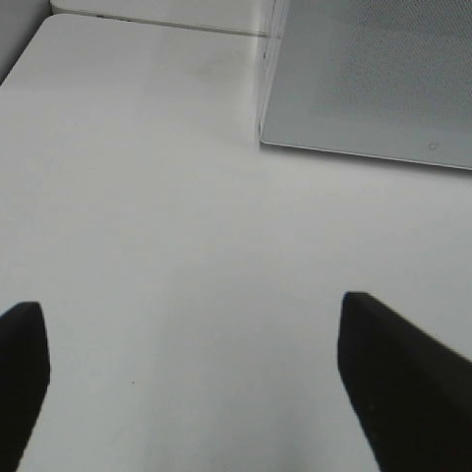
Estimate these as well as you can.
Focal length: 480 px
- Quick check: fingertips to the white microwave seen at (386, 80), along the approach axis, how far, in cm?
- Approximately 35.6 centimetres
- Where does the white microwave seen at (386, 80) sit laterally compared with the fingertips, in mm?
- Right: 178 millimetres
